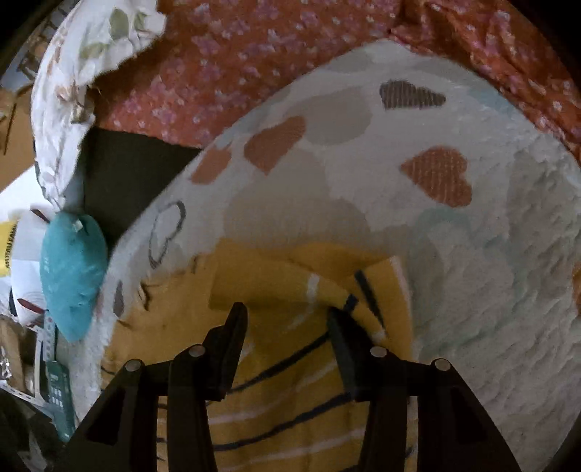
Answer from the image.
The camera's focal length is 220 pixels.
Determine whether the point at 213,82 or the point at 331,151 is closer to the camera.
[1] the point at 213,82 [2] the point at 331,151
[2]

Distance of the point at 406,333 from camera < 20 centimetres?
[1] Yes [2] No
[1]

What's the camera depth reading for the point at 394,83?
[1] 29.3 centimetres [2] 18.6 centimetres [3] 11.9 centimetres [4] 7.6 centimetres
[2]

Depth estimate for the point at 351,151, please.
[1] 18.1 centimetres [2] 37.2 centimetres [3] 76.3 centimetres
[1]

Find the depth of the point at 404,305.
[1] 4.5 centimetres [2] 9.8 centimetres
[2]

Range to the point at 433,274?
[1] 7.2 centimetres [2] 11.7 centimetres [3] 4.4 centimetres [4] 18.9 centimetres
[2]

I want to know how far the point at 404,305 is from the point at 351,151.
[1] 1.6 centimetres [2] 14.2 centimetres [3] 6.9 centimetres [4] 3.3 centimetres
[2]

